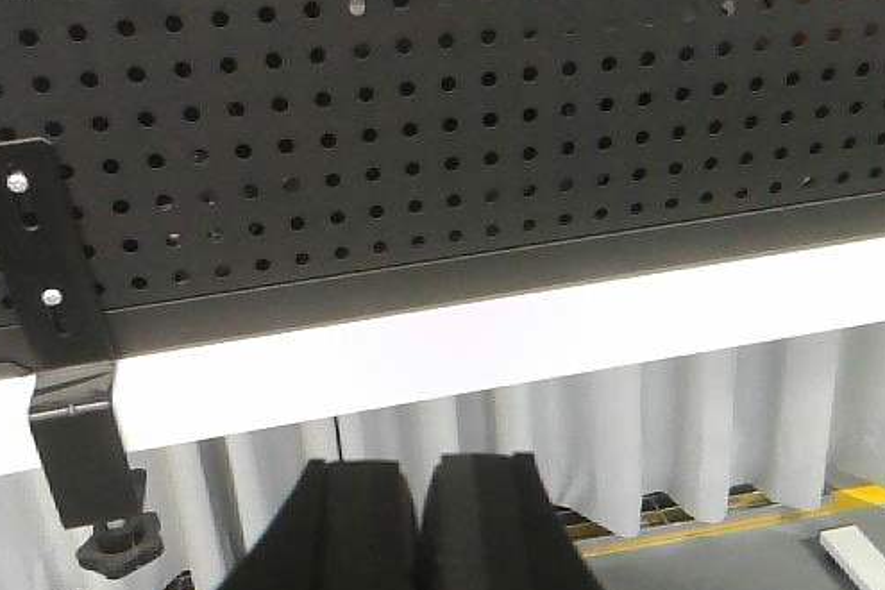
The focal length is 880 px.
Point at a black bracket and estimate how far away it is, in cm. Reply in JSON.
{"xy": [27, 206], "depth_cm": 32.5}
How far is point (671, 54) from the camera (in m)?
0.351
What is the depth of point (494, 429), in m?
1.286
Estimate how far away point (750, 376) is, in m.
1.352
